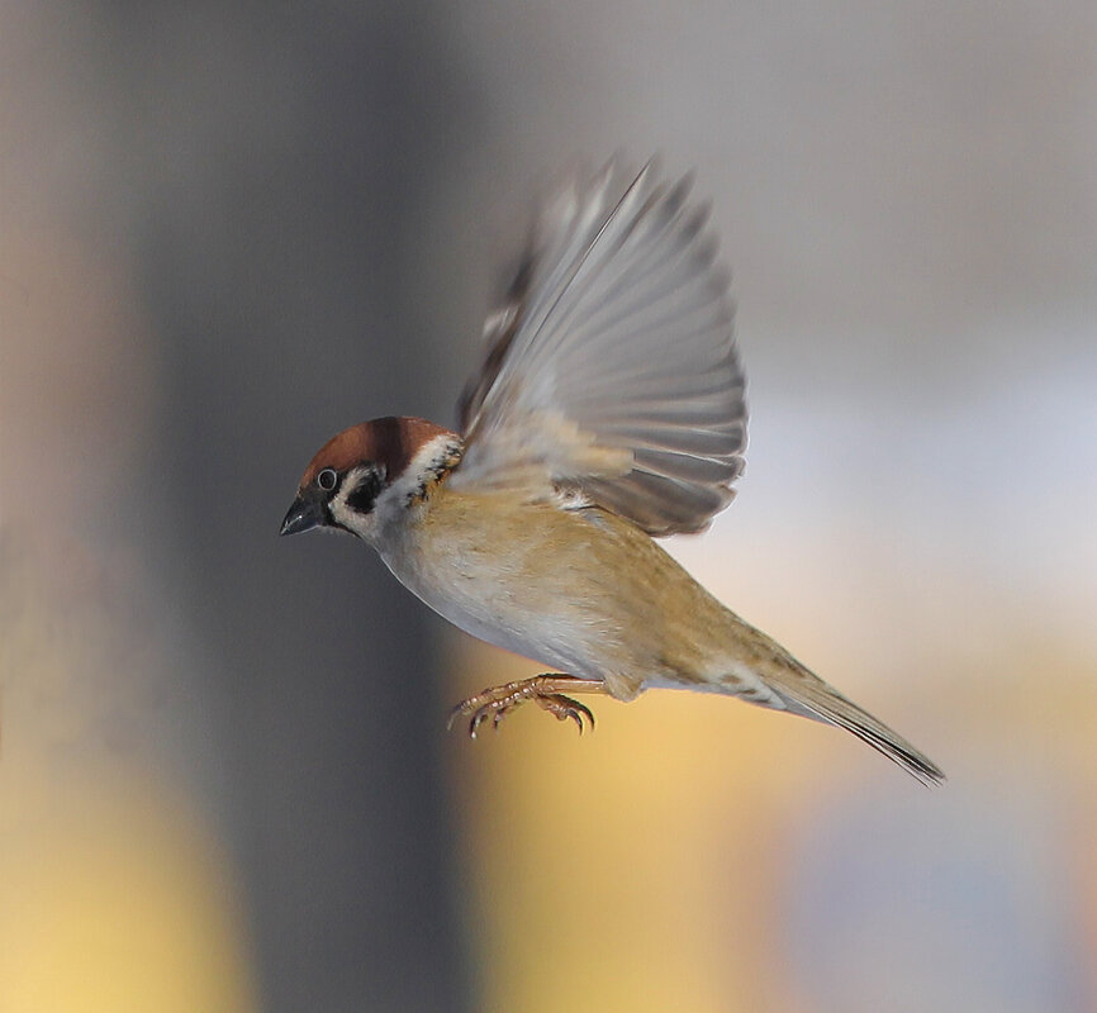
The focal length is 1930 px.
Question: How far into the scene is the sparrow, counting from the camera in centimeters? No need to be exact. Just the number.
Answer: 34

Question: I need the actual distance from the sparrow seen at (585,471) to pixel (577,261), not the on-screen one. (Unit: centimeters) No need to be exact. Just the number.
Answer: 4

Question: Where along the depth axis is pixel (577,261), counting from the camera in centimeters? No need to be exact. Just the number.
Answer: 31

